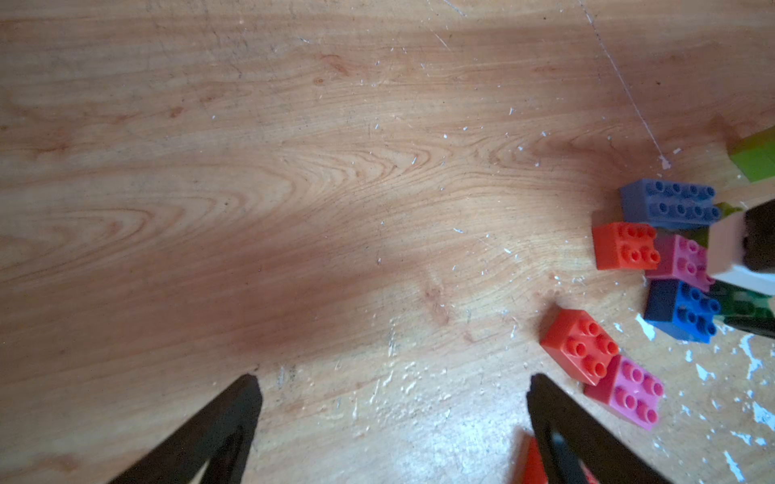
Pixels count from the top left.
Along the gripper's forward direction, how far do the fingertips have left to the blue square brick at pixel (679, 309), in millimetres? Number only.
86
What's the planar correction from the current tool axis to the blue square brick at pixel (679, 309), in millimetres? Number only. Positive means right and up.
204, -43
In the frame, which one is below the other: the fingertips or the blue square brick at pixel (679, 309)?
the fingertips
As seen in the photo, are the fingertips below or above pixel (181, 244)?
below
